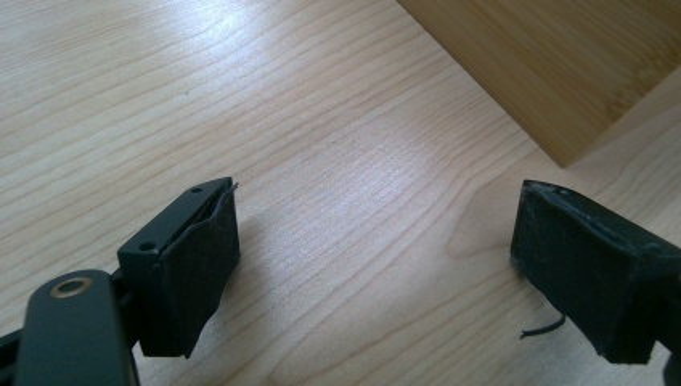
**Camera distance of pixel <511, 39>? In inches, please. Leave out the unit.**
4.6

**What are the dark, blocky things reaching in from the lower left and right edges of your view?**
They are the fingers of your own gripper.

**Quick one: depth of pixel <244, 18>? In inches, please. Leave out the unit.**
5.8

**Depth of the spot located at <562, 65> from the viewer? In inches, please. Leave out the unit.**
4.2

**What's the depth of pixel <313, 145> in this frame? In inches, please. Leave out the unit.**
4.7

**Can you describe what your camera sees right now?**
You are looking down at a pale surface with a wood-grain pattern, with light reflecting off part of it. Your two dark gripper fingers are apart with nothing held between them, and a dark strand hangs near the right one. Part of a darker tan wooden object shows in the upper right corner.

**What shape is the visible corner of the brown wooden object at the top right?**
It comes to a sharp, angular corner with straight edges.

